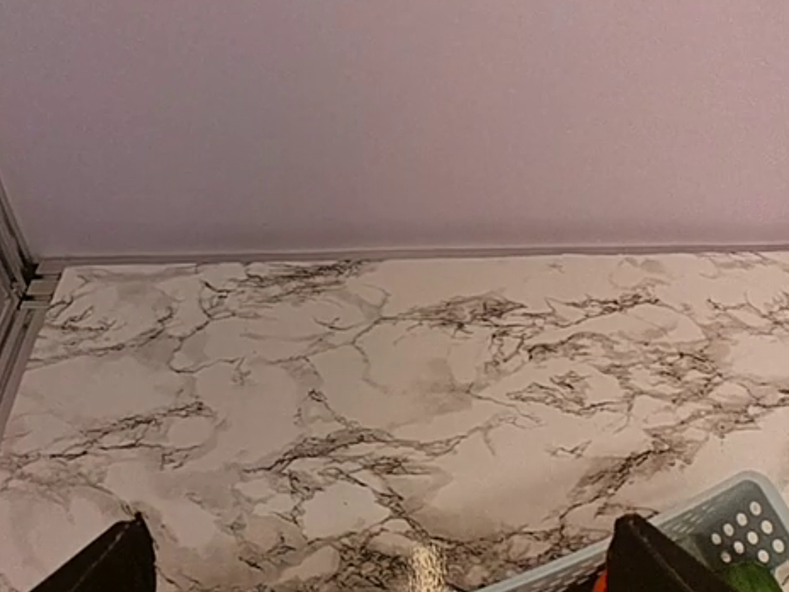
- Approach-axis distance from fingertips to the blue-grey perforated plastic basket at (x=738, y=521), please.
[A] 26.5 inches
[B] 9.0 inches
[C] 15.4 inches
[D] 5.2 inches
- D
- For alignment with the blue-grey perforated plastic basket at (x=738, y=521), what lateral step should the arm take?
[A] 9.2 inches to the right
[B] 9.2 inches to the left
- A
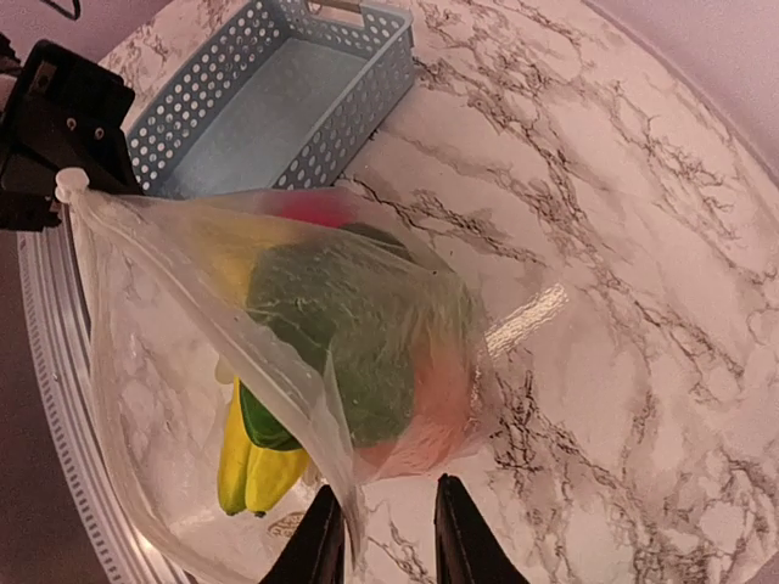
- Approach-axis distance from fingertips to the banana at (x=234, y=461), please.
[A] 0.8 inches
[B] 1.4 inches
[C] 2.6 inches
- C
- For alignment with the banana at (x=234, y=461), what lateral step should the arm take?
[A] 2.8 inches to the right
[B] 2.8 inches to the left
- B
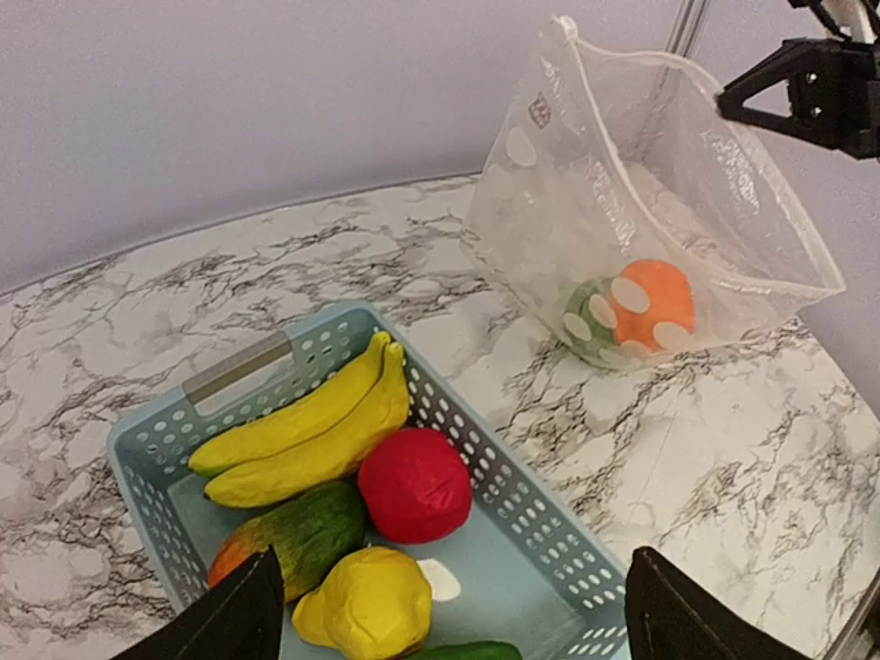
- Approach-axis distance from fingertips to the round red plastic toy apple at (x=414, y=480), please.
[A] 7.9 inches
[B] 5.7 inches
[C] 11.1 inches
[D] 15.6 inches
- B
- For alignment with the blue-grey perforated plastic basket at (x=542, y=585), what lateral step should the arm take?
[A] 2.6 inches to the right
[B] 2.6 inches to the left
- A
